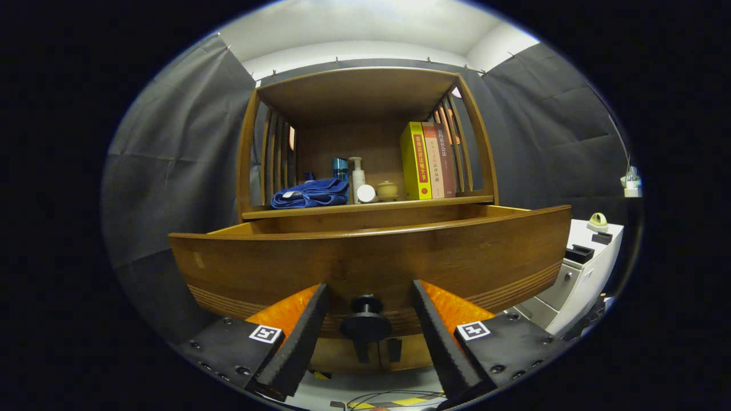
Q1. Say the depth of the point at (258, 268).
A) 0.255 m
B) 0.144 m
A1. B)

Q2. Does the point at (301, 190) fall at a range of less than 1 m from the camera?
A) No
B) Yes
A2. B)

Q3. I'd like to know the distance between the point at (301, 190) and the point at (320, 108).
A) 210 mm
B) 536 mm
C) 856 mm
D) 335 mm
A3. D)

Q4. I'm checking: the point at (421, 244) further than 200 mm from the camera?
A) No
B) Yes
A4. A)

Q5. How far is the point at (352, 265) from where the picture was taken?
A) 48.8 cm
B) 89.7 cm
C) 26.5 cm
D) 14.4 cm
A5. D)

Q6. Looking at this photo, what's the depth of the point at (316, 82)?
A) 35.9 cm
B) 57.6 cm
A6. A)

